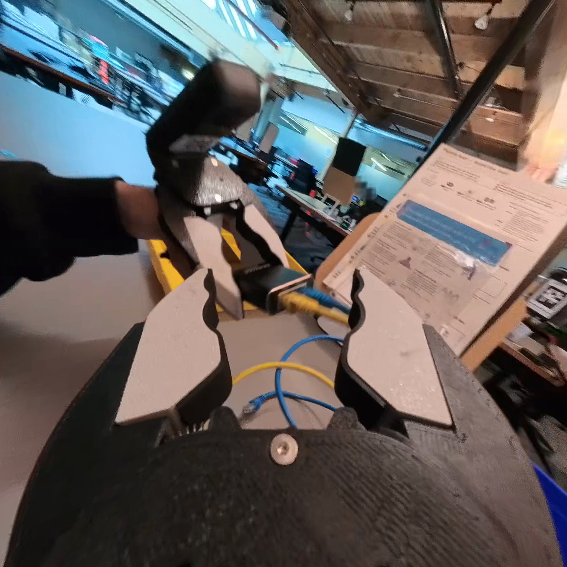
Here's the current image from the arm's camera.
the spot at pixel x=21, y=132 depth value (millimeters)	673
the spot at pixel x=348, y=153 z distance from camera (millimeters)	1888
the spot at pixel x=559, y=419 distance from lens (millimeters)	1541
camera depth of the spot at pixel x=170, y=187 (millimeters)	191
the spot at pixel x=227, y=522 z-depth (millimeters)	41
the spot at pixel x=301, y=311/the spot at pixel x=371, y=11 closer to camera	spot at pixel x=301, y=311
